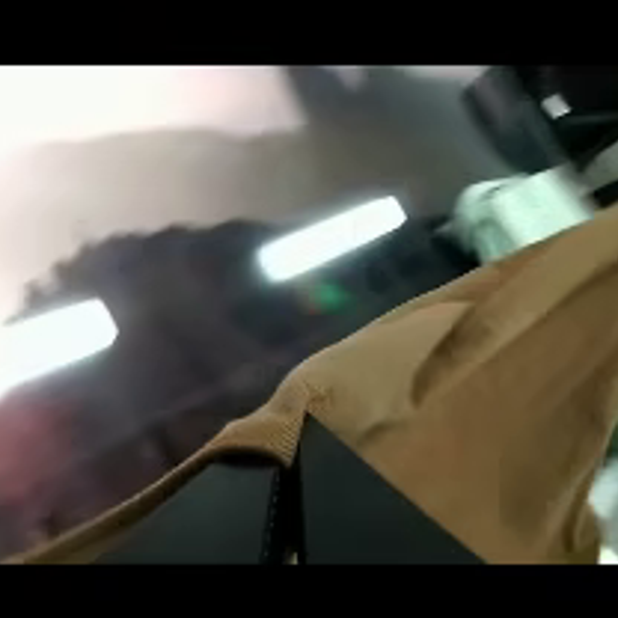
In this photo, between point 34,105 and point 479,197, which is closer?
point 34,105

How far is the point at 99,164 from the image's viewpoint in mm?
518

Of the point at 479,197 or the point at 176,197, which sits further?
the point at 479,197

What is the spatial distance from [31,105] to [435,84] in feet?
1.742

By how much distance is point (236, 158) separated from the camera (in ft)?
2.023

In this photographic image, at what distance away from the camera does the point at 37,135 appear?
49.7 centimetres

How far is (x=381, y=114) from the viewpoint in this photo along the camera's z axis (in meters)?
0.784

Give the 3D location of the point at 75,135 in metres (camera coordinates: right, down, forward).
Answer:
(-0.170, -0.127, 0.518)

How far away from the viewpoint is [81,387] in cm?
44.2

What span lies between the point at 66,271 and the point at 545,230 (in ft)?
1.833

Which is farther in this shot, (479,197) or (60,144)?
(479,197)

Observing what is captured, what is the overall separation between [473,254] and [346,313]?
237 millimetres

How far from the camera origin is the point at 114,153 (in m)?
0.532

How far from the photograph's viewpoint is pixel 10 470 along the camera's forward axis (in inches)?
15.62

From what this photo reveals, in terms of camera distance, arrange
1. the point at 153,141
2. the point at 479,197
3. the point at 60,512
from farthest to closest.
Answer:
the point at 479,197 > the point at 153,141 > the point at 60,512

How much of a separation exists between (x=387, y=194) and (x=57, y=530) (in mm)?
472

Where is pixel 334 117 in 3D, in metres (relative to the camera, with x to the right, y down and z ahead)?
(0.025, -0.194, 0.726)

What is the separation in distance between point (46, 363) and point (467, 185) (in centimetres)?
57.3

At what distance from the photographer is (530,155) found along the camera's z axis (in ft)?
3.263

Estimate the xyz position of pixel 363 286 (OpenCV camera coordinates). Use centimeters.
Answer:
(5.0, -2.0, 65.8)

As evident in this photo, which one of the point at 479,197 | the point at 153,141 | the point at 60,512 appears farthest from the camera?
the point at 479,197

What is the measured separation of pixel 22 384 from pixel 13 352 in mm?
21

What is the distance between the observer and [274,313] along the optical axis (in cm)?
57.2
